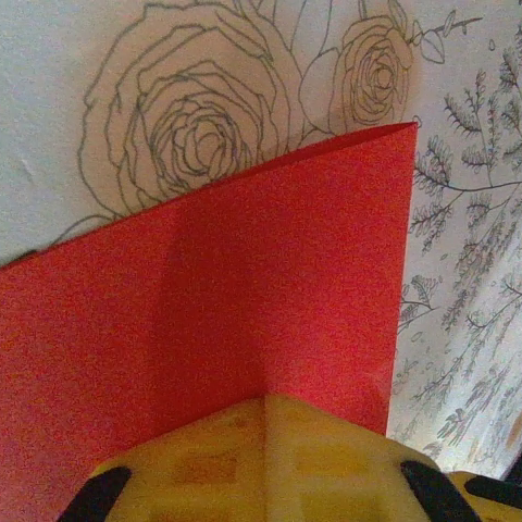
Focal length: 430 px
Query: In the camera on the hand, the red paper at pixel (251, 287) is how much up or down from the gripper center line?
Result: up: 3.5 cm
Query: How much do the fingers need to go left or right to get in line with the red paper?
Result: left: 0.3 cm
